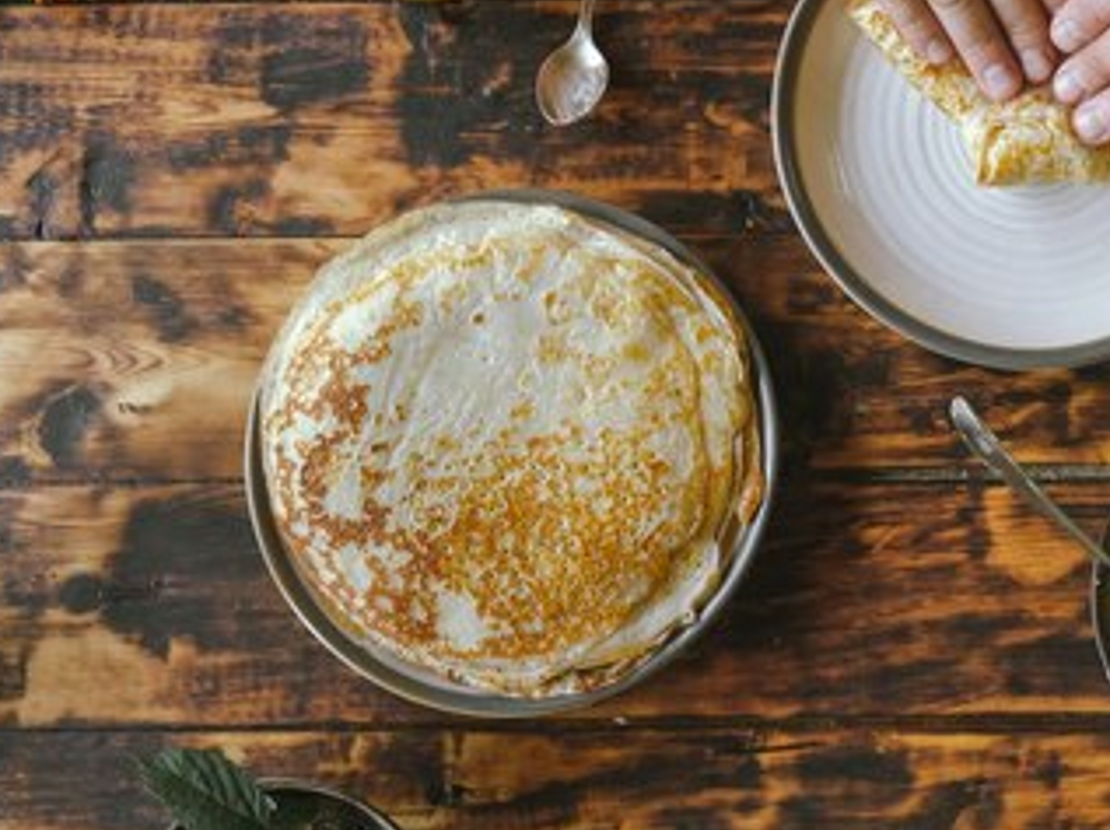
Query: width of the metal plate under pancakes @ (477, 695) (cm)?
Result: 25
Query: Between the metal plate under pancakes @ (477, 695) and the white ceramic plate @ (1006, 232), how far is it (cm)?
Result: 34
